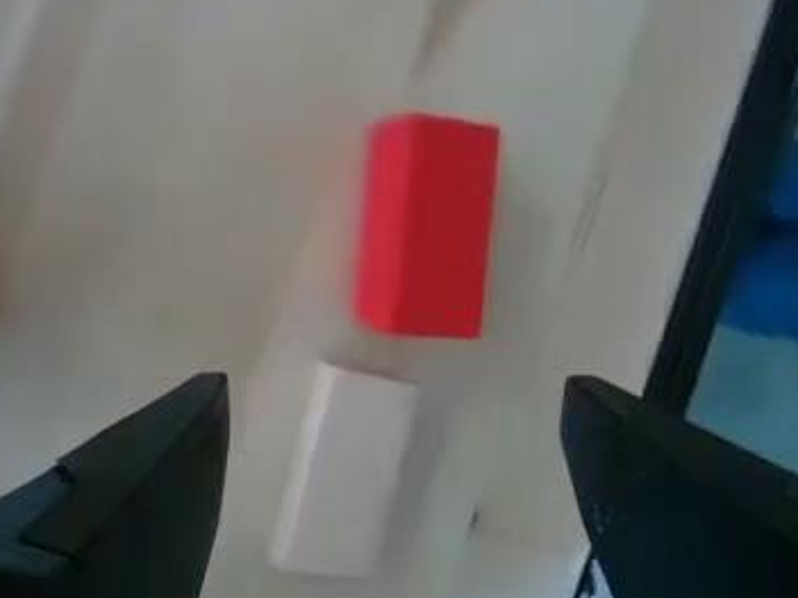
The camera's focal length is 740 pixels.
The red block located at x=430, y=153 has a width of 3.6 centimetres.
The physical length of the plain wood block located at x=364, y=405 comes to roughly 6.2 centimetres.
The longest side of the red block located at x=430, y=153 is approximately 5.9 centimetres.
